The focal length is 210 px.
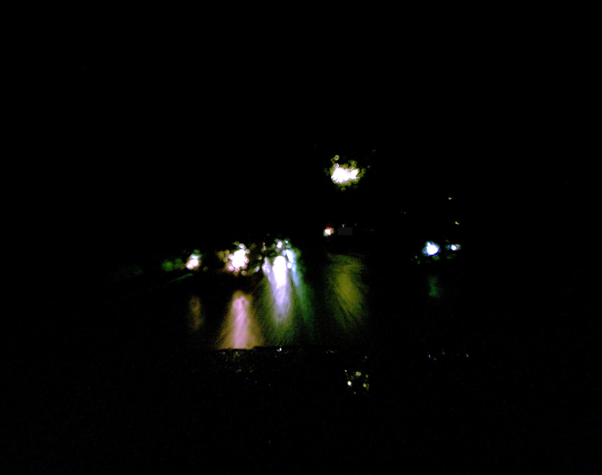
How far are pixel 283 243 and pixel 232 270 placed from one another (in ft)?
35.0

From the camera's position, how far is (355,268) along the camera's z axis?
997 centimetres

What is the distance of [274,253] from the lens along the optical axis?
56.1ft

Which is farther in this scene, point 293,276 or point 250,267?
point 293,276

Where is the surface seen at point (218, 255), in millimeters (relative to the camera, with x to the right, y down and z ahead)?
(-2764, 518, 6994)

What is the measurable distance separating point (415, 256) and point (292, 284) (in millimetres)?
5420

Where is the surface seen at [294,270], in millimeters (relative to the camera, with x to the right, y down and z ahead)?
(-353, 1439, 10053)

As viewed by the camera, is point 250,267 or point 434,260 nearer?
point 250,267

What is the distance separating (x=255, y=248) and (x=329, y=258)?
6.53 metres

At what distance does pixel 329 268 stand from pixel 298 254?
7614 mm

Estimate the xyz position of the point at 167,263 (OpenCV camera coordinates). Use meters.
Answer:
(-5.72, 1.00, 8.98)

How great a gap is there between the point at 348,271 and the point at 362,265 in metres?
3.28

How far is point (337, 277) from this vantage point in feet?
26.1

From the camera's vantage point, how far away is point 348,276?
26.6ft

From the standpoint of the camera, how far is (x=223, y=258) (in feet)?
22.6

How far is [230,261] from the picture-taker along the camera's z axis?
691cm

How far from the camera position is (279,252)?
57.5 feet

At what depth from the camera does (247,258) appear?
768 cm

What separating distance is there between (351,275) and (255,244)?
411 centimetres

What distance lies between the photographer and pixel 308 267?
34.6ft
